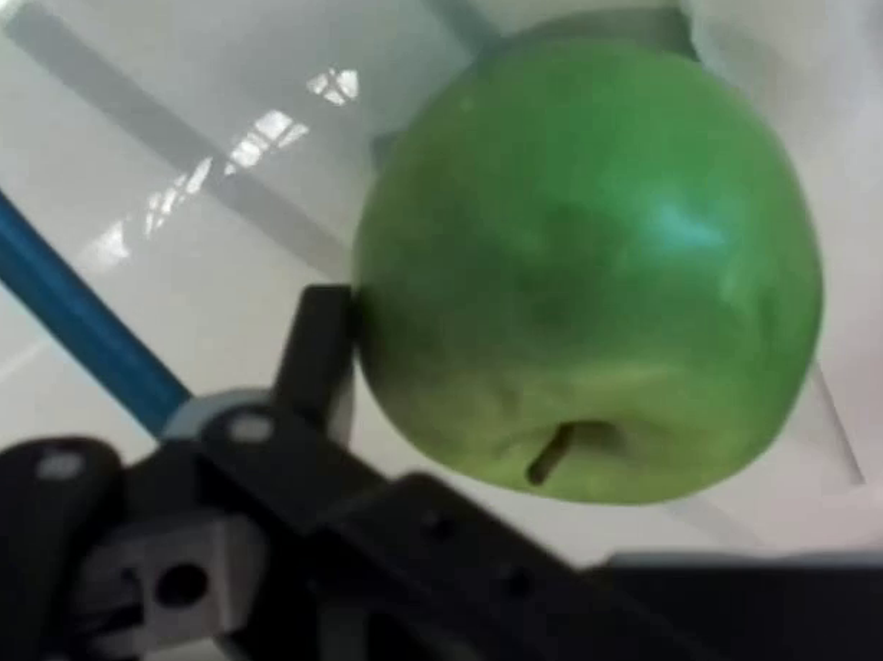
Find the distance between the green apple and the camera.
5.4 inches

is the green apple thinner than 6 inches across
Yes

